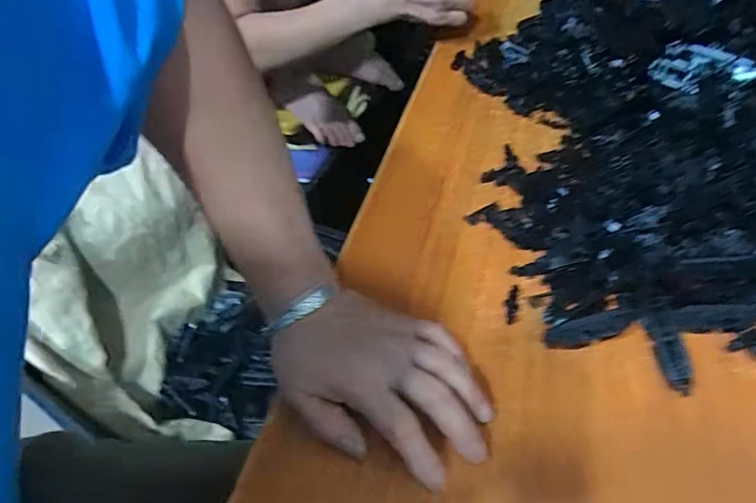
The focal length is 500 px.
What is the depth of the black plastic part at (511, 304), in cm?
39.6
